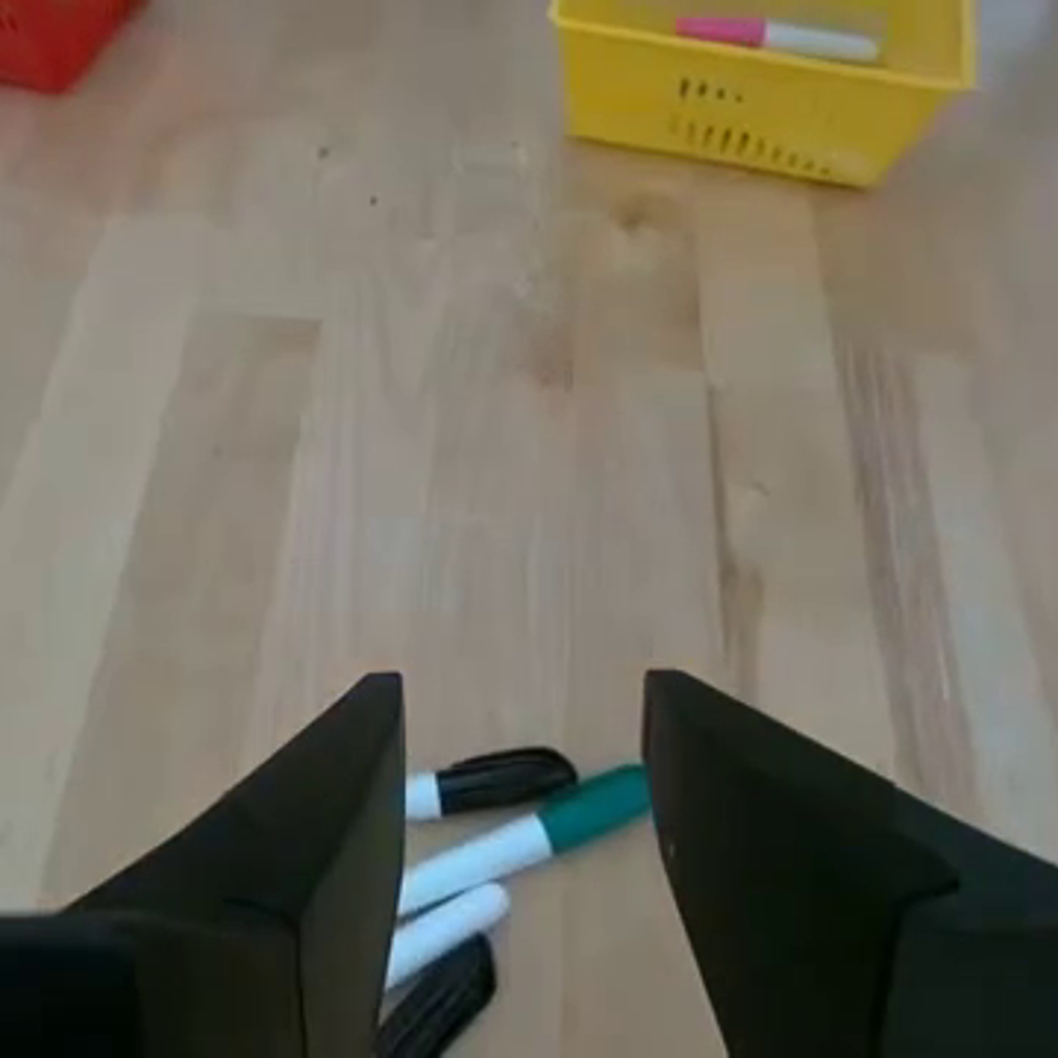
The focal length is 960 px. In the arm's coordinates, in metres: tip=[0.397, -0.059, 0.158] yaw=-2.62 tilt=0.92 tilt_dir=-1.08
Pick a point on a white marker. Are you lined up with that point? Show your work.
White marker: at (471, 912)
Spot straight below the gripper: (449, 941)
Gap right in the image ≈ 0.005 m
Gap up in the image ≈ 0.007 m
Image right, in the arm's axes = (cos(yaw), sin(yaw)) = (cos(-2.62), sin(-2.62)) = (-0.867, -0.498)
Image up, in the arm's axes = (-sin(yaw), cos(yaw)) = (0.498, -0.867)
Move = gap right × image right + gap up × image up = 0.005 × (-0.867, -0.498) + 0.007 × (0.498, -0.867) = (-0.001, -0.009) m
New position = tip + move = (0.397, -0.059) + (-0.001, -0.009) = (0.396, -0.068) m
Distance to move = √((-0.001)² + (-0.009)²) = 0.009 m
Lined up (within 0.02 m)? 0.009 < 0.02, so yes
